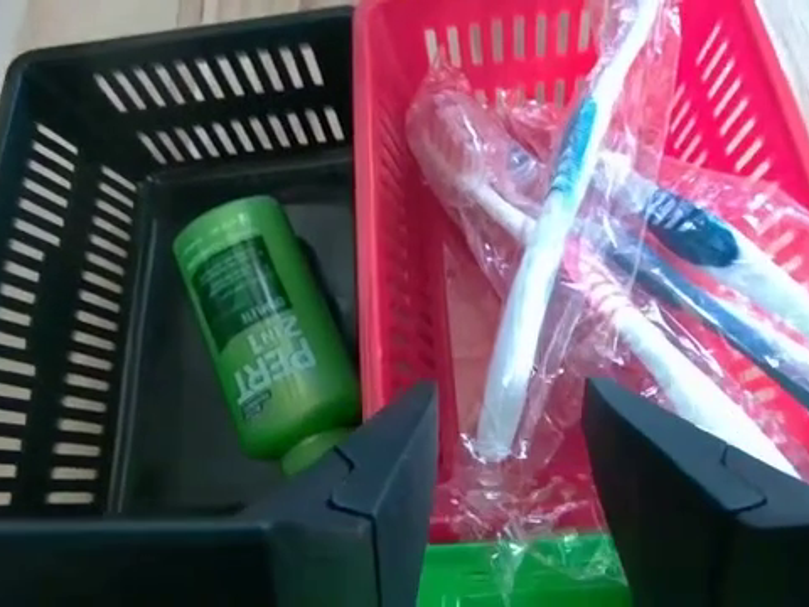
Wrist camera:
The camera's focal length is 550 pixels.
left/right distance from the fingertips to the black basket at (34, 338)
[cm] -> left: 13.5
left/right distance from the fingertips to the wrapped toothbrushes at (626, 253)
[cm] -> right: 2.7
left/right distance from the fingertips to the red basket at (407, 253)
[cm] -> left: 2.8
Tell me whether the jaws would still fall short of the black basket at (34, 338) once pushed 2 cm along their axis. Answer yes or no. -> Yes
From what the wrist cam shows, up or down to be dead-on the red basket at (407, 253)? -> up
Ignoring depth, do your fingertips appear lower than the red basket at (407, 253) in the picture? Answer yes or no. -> Yes
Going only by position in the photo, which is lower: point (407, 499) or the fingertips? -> Point (407, 499)
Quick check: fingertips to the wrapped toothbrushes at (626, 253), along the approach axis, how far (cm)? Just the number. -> 3.1
